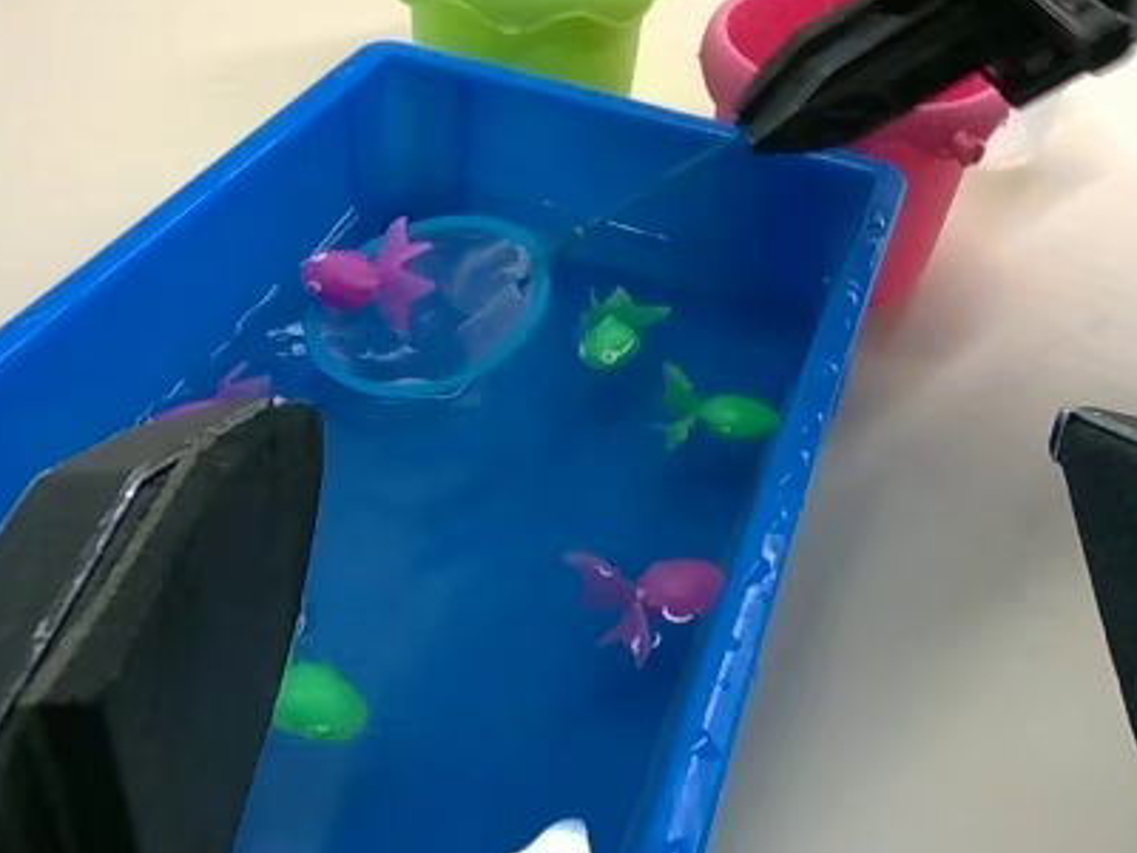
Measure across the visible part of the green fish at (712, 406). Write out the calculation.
Actual size ≈ 2.9 cm
Edges: (666, 406), (766, 406)
Size in the image = 766 - 666 = 100 px
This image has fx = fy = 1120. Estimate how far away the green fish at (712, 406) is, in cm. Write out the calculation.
Depth = focal length × actual size / size in the image = 1120 × 2.9 / 100 = 32.5 cm
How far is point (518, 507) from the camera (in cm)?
28.9
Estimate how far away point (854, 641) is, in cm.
27.7
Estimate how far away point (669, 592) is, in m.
0.262
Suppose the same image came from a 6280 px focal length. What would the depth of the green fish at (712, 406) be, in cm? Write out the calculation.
Depth = focal length × actual size / size in the image = 6280 × 2.9 / 100 = 182.1 cm
